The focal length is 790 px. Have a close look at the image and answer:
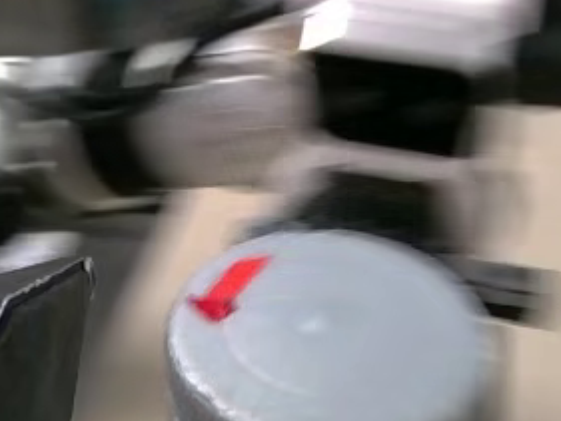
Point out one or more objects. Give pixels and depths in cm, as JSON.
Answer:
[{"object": "lid", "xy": [336, 334], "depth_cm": 10.5}]

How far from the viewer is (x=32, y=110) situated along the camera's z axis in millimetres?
309

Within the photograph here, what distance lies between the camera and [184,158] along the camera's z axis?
302 millimetres

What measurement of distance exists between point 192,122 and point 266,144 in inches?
1.13

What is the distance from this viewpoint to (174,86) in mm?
285

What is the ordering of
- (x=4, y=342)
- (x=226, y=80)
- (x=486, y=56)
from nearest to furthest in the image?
(x=4, y=342) → (x=486, y=56) → (x=226, y=80)

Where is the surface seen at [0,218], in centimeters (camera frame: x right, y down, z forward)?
(-11.4, 0.3, 32.0)

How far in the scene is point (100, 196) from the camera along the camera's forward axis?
0.326m

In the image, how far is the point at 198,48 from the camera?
274 millimetres

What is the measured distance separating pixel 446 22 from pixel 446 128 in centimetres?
3.1

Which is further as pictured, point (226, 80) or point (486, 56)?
point (226, 80)

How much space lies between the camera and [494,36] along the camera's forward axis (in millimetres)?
168

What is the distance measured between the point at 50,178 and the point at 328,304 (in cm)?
23.2

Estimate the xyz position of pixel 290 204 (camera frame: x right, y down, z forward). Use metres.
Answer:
(0.003, -0.002, 0.213)

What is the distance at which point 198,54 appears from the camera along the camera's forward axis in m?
0.276

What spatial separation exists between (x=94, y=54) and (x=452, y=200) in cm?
17.1

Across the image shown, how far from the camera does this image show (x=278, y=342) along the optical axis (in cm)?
10.4
